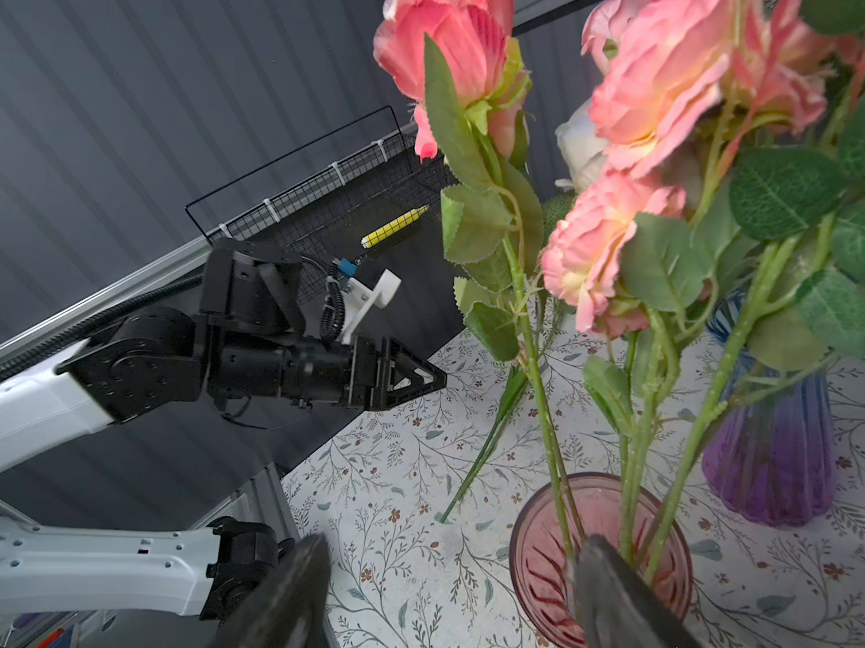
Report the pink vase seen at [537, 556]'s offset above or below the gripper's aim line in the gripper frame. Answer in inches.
5.7 inches down
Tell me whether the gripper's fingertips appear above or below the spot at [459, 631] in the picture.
above
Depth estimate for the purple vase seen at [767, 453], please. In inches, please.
13.2 inches
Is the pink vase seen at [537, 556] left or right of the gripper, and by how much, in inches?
2.2 inches to the right
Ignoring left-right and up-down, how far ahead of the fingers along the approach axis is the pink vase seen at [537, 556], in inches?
4.0 inches
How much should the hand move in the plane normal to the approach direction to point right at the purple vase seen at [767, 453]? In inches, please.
10.8 inches to the right / 5.9 inches down
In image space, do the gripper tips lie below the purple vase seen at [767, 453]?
yes
